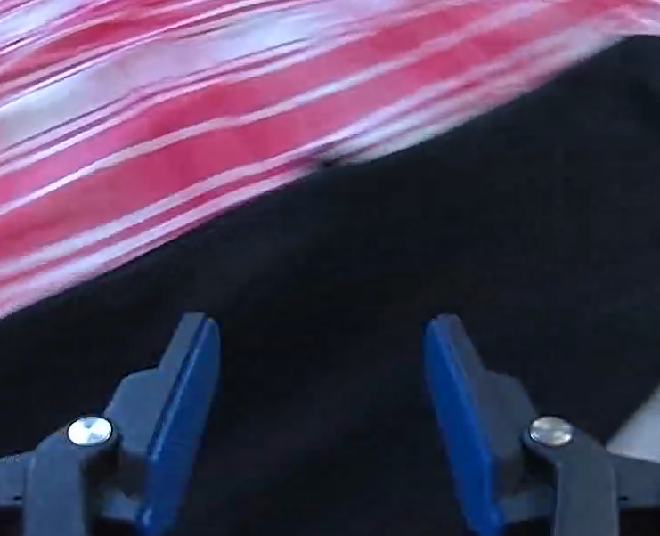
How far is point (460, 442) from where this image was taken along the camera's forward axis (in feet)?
0.298

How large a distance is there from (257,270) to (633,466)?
153 mm

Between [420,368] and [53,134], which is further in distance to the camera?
[53,134]

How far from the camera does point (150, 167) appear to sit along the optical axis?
0.820 ft

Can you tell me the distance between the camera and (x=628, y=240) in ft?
0.706

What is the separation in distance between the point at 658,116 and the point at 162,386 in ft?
0.931

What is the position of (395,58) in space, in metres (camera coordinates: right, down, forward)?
(0.040, -0.124, 0.306)

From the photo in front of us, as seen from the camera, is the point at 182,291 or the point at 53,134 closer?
the point at 182,291

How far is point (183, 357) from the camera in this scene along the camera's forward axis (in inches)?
3.98

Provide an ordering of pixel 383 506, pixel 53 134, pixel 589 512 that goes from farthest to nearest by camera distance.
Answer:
pixel 53 134, pixel 383 506, pixel 589 512

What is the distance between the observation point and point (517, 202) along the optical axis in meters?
0.227

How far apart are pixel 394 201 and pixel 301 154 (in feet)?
0.190

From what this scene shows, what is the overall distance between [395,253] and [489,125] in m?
0.094

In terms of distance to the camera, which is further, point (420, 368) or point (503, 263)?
point (503, 263)

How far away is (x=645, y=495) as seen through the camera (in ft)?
0.224

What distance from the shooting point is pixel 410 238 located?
0.708ft

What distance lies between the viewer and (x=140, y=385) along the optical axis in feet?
0.304

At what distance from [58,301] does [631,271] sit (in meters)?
0.235

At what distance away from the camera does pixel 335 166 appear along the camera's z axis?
9.52 inches

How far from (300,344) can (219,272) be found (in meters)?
0.042

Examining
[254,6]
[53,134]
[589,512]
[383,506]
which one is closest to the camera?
[589,512]

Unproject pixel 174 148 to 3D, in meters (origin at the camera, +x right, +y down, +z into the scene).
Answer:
(-0.078, -0.058, 0.259)

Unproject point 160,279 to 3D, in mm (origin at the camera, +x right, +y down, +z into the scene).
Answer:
(-65, 5, 205)
